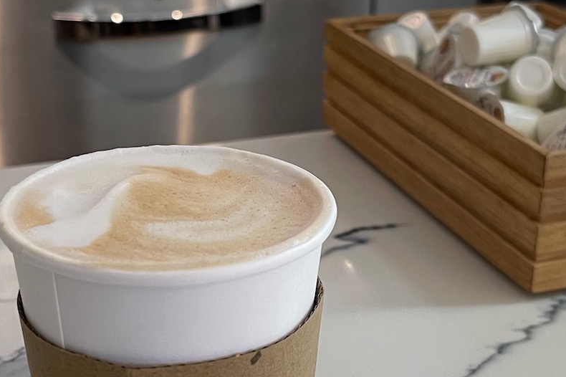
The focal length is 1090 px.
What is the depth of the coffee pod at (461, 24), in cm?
90.8
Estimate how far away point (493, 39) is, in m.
0.865
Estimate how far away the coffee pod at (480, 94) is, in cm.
82.4
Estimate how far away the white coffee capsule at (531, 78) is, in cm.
83.0
